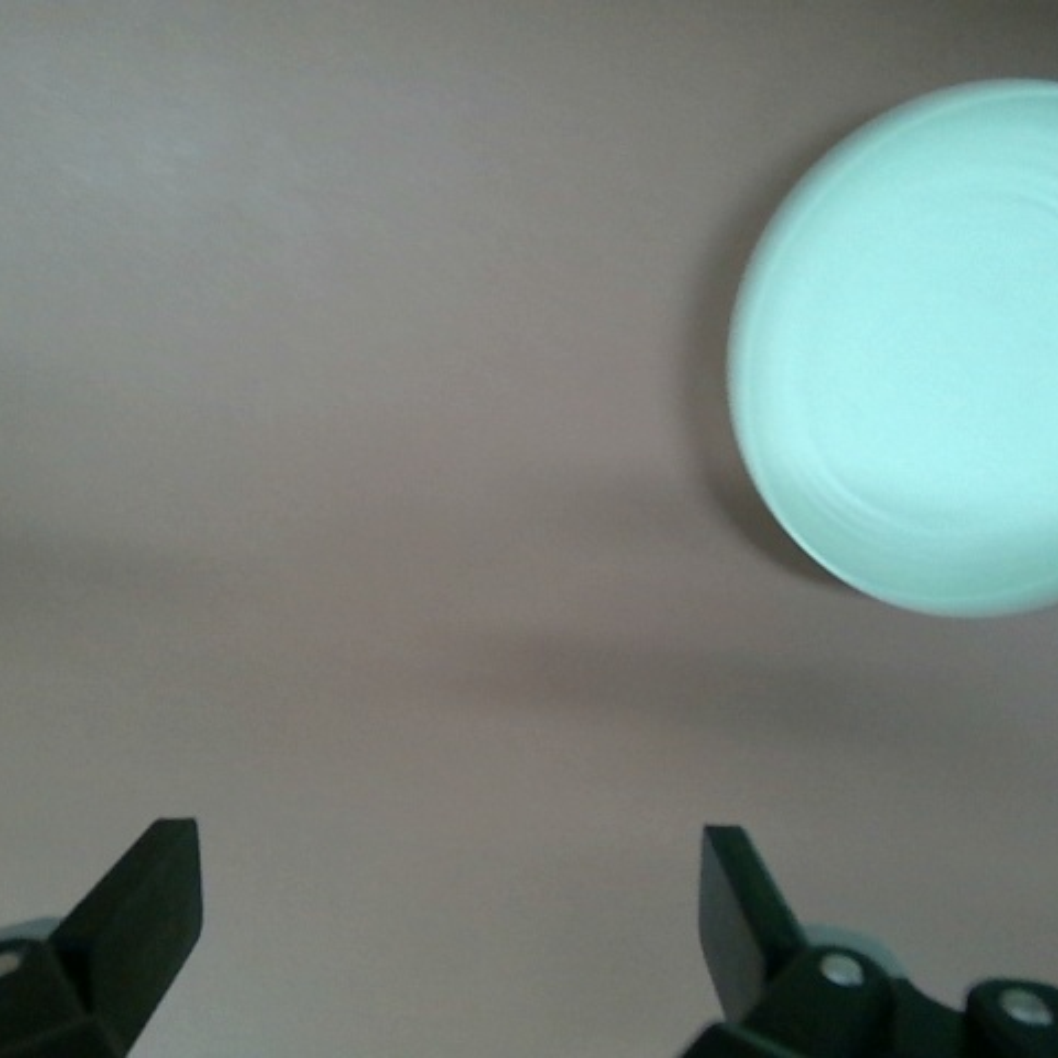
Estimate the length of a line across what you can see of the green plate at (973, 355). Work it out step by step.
Real span ≈ 23.9 cm
Opposite edges: (969, 84), (969, 616)
Apparent span = 616 − 84 = 532 px
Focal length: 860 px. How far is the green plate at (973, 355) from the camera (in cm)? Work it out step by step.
Depth = focal length × real span / apparent span = 860 × 23.9 / 532 = 38.6 cm
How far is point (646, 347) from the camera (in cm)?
39.6
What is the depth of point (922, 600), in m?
0.41
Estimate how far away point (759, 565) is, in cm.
42.0
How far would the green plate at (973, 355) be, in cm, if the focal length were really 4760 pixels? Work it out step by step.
Depth = focal length × real span / apparent span = 4760 × 23.9 / 532 = 213.8 cm
